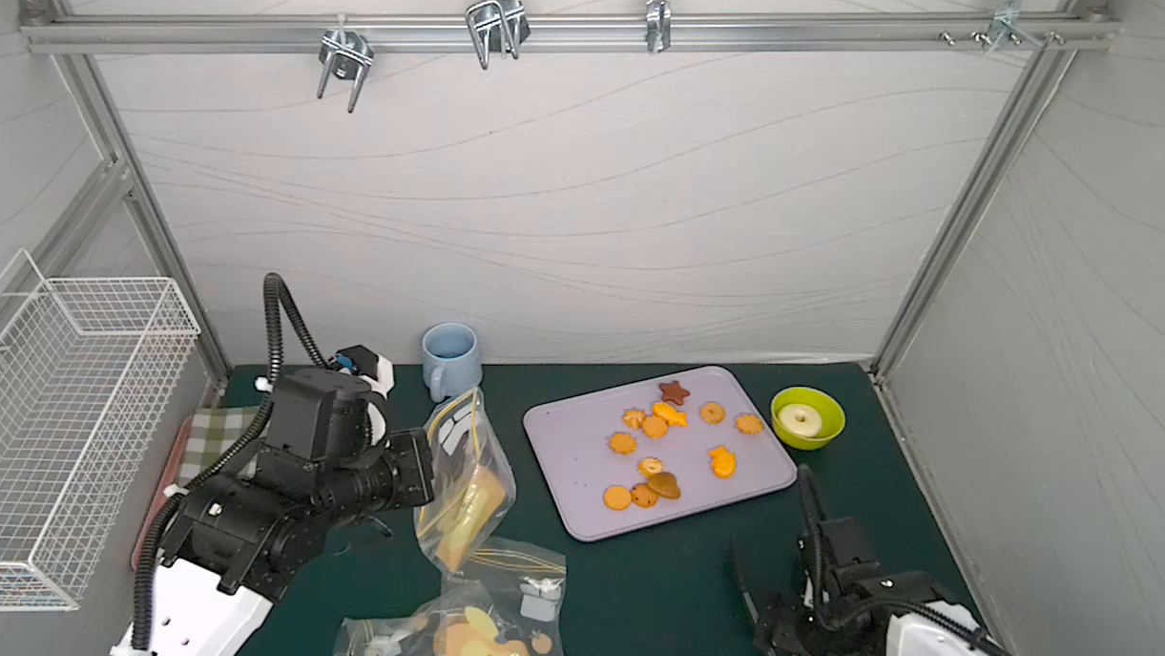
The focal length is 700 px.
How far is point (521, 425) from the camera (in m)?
1.148
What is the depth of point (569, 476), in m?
1.085
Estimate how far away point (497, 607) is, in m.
0.911
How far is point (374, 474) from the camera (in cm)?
58.0
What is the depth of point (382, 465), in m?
0.599
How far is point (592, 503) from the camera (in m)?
1.058
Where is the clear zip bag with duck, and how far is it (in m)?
(459, 652), 0.861 m
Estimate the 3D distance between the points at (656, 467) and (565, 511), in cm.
16.8
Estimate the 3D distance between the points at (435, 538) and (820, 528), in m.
0.389
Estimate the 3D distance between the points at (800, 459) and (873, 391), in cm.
23.9
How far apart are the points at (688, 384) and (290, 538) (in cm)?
88.1
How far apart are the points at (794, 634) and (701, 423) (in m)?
0.453
